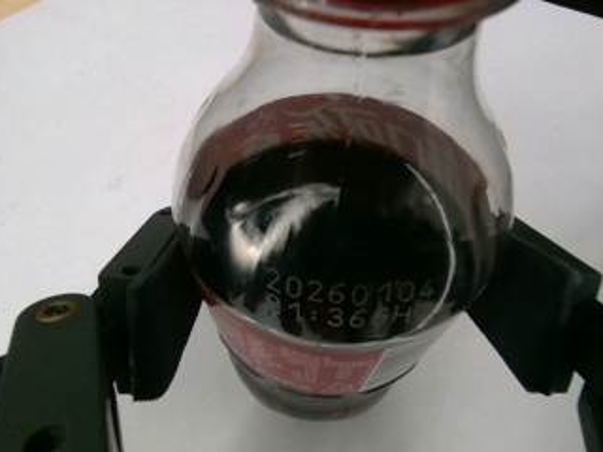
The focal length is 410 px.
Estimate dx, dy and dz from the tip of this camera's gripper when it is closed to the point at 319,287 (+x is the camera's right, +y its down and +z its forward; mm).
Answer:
(-6, 3, -46)

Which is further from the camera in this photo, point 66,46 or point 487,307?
point 66,46

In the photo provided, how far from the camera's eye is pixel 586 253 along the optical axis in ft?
0.76

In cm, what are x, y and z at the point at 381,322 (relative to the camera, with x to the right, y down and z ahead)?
(1.4, 1.6, 6.9)

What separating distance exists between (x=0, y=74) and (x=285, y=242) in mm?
348

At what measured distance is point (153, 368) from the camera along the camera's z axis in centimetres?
7.8

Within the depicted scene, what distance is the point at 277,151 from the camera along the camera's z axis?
6.6 centimetres

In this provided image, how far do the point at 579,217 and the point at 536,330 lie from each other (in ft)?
0.68

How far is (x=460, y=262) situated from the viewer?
71 millimetres

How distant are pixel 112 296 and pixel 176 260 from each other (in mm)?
15

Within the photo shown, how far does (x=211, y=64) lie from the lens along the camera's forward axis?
0.32m

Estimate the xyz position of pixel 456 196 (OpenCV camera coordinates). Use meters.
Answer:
(0.026, -0.005, 0.067)

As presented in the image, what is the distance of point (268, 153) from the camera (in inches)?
2.63

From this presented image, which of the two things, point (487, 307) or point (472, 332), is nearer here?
point (487, 307)

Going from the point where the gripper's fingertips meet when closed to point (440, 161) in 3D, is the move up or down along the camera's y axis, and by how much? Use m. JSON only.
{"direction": "up", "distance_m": 0.018}

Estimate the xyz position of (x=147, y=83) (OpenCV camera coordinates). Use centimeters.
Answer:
(-11.4, -10.6, 30.3)

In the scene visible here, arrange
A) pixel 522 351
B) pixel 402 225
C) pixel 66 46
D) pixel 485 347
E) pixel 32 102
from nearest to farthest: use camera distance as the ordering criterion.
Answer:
1. pixel 402 225
2. pixel 522 351
3. pixel 485 347
4. pixel 32 102
5. pixel 66 46

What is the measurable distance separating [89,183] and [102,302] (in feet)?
0.67

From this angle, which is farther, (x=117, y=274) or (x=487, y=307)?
(x=487, y=307)

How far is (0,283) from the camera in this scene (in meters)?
0.21

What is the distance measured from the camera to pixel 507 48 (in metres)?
0.34

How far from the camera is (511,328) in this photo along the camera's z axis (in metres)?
0.09

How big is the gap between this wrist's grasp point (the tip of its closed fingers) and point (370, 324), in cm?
4.5

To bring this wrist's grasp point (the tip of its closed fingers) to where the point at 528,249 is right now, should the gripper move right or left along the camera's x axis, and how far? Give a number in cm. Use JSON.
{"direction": "right", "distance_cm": 3.8}

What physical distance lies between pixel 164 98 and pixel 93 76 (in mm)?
63

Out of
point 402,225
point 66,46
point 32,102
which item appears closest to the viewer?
point 402,225

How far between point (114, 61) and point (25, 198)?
0.448 feet
